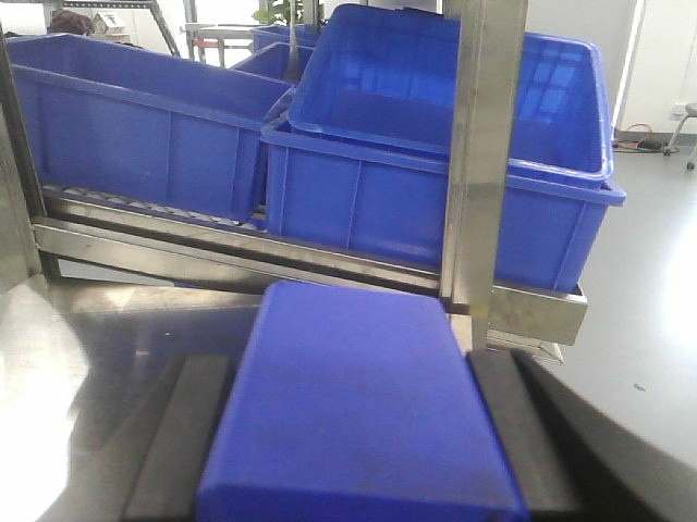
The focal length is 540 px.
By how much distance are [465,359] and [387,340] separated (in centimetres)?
1.5

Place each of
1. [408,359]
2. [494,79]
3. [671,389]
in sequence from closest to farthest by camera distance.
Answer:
1. [408,359]
2. [494,79]
3. [671,389]

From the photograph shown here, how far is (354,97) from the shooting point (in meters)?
0.959

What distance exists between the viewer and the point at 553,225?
0.694 meters

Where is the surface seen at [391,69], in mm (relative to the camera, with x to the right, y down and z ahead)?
(73, -305, 940)

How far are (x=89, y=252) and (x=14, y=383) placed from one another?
9.69 inches

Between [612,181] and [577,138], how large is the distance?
16.8cm

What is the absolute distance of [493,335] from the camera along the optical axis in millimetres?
754

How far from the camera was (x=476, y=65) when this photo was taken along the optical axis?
0.573 metres

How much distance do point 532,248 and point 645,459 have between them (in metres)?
0.669

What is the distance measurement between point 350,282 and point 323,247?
65 millimetres

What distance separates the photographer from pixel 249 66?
1048 mm

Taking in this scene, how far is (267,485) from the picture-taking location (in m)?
0.072

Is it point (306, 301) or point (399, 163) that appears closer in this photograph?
point (306, 301)

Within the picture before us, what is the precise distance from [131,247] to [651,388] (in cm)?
164.2

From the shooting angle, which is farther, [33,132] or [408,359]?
[33,132]

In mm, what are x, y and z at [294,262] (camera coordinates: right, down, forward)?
(-77, 28, 756)

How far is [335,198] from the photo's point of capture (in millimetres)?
737

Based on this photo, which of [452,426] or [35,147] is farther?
[35,147]

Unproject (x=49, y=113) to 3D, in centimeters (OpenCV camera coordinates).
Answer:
(-43.2, -18.7, 78.0)

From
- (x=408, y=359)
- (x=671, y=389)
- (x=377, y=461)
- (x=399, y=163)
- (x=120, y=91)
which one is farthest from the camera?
(x=671, y=389)

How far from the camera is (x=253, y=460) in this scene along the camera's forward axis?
75 millimetres

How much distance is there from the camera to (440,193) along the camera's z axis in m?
0.704
